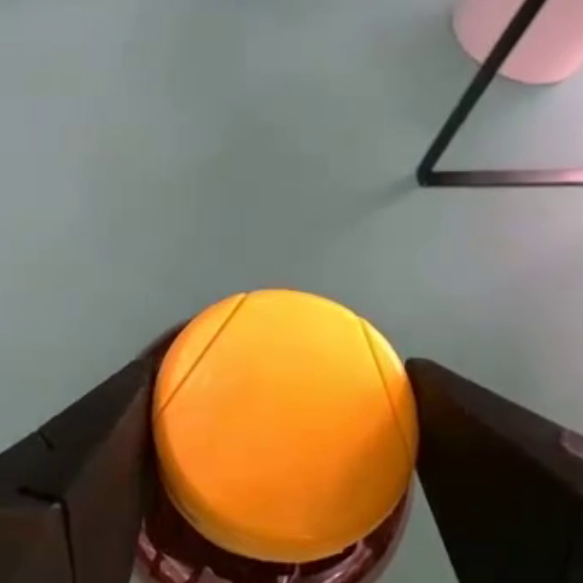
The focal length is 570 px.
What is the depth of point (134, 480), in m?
0.084
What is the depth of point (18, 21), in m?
0.343
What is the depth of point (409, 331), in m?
0.284
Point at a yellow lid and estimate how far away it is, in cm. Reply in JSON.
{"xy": [286, 426], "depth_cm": 9.3}
